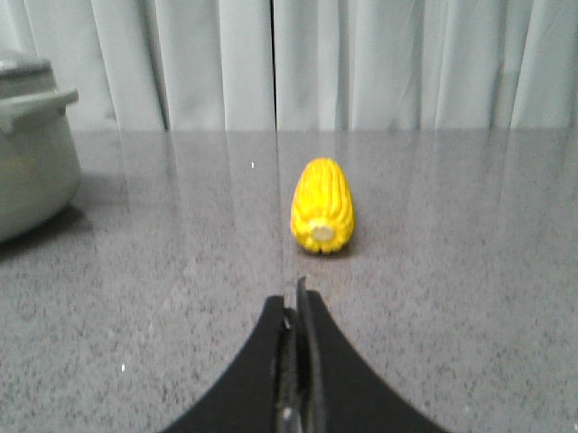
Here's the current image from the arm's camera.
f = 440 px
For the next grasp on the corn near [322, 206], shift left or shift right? Right
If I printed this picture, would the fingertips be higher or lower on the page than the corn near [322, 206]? Lower
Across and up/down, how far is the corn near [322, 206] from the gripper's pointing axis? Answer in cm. Right 2.4 centimeters / down 4.9 centimeters
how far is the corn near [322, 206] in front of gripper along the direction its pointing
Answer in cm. Approximately 22.3 centimeters
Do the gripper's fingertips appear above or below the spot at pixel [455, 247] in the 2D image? Below
